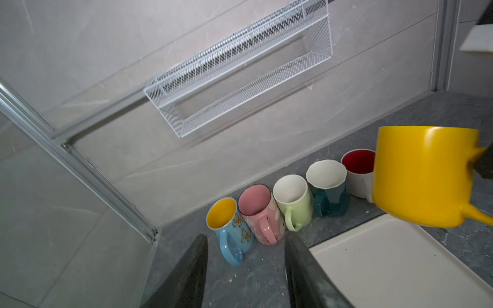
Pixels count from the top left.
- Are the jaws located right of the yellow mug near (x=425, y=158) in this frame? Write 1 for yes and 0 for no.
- 0
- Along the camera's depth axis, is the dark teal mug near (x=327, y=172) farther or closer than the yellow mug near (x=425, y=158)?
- Farther
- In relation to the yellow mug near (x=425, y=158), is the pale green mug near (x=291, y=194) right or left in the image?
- Left
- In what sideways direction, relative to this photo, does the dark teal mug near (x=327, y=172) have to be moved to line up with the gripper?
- Left
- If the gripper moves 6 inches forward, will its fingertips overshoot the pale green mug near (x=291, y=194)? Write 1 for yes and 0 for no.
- 0
